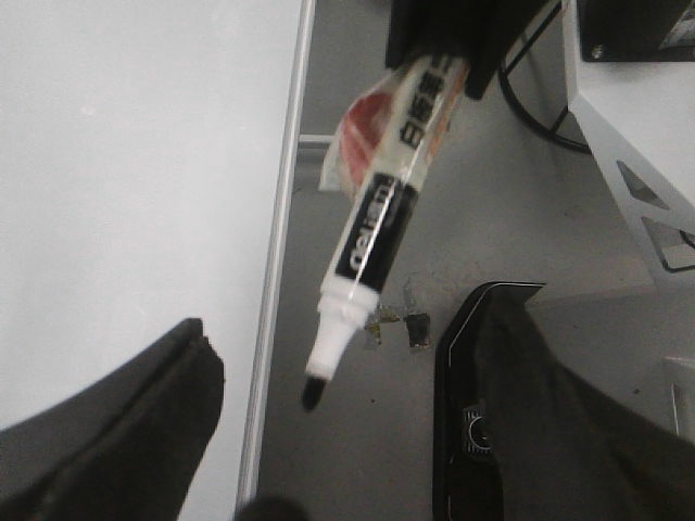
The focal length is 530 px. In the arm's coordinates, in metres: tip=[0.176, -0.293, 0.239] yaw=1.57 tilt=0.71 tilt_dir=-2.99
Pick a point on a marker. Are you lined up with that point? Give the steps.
Marker: at (375, 232)
Spot straight below the gripper: (396, 426)
Offset right in the picture: about 0.006 m (as if seen from straight overhead; perspective puts the point's pixel left of the landing spot)
Offset up in the picture: about 0.041 m
Picture right, in the arm's axes = (cos(yaw), sin(yaw)) = (cos(1.57), sin(1.57)) = (0.001, 1.000)
Picture up, in the arm's axes = (-sin(yaw), cos(yaw)) = (-1.000, 0.001)
Move = offset right * picture right + offset up * picture up = 0.006 * (0.001, 1.000) + 0.041 * (-1.000, 0.001) = (-0.041, 0.006) m
Goal = tip + move = (0.176, -0.293) + (-0.041, 0.006) = (0.135, -0.287) m
Length of the move = sqrt((-0.041)^2 + 0.006^2) = 0.041 m
Lined up (within 0.02 m)? 0.041 >= 0.02, so no
